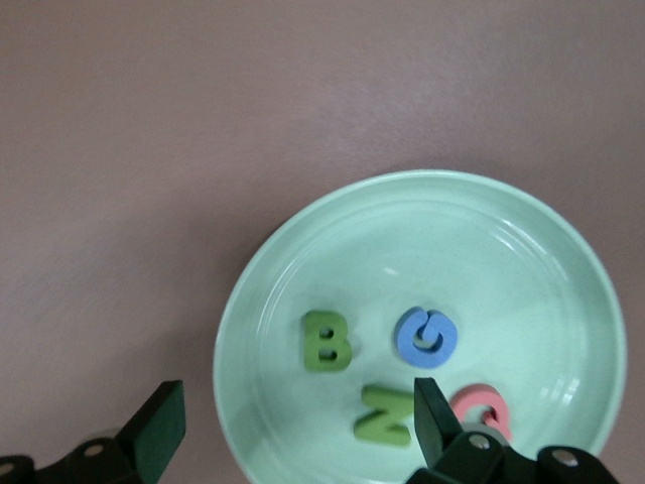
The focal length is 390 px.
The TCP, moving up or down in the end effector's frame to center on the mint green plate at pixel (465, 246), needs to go 5.4 cm up.
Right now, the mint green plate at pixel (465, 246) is 10.7 cm from the gripper tips.
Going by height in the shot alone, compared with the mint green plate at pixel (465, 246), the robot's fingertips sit lower.
